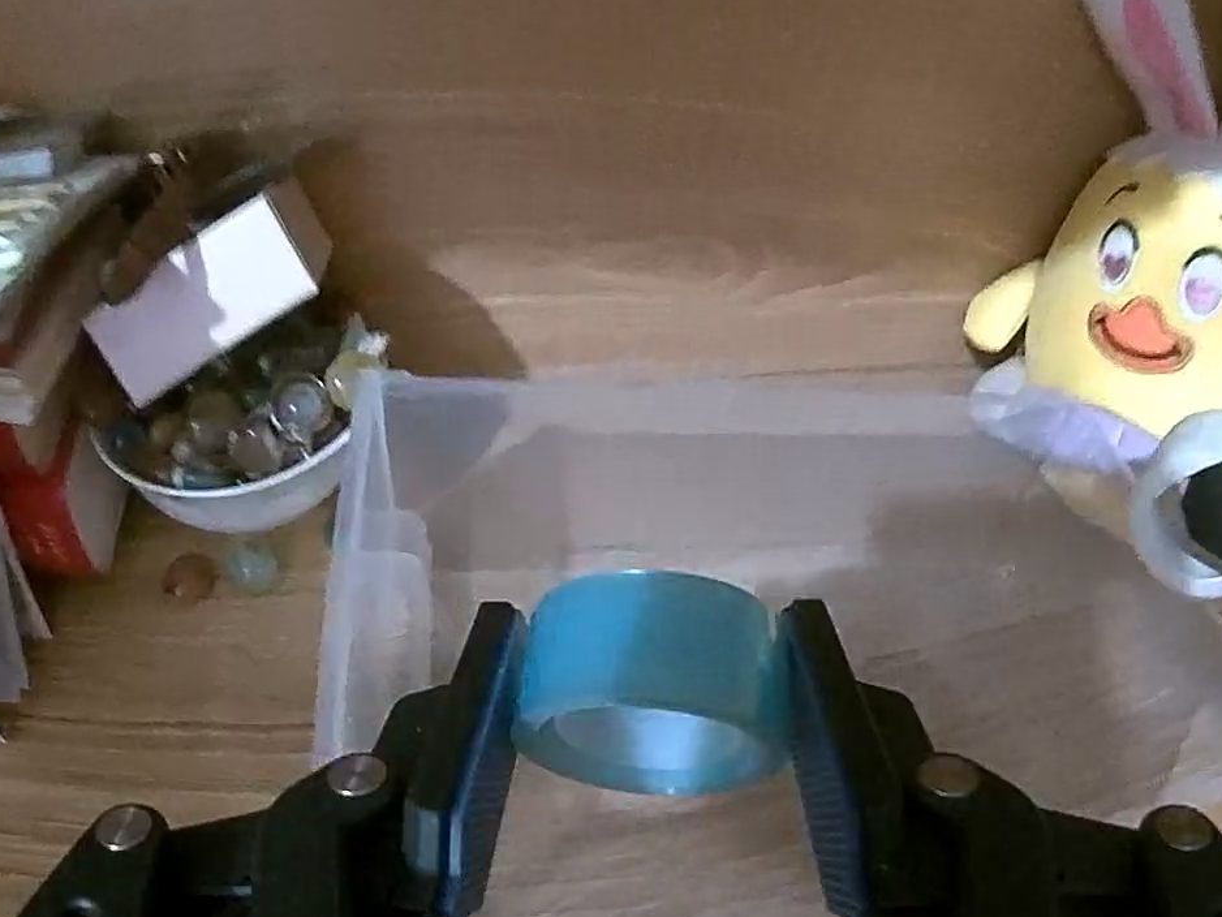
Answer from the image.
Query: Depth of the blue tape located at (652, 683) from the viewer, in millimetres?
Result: 92 millimetres
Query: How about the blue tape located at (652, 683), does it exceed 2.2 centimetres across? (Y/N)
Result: Y
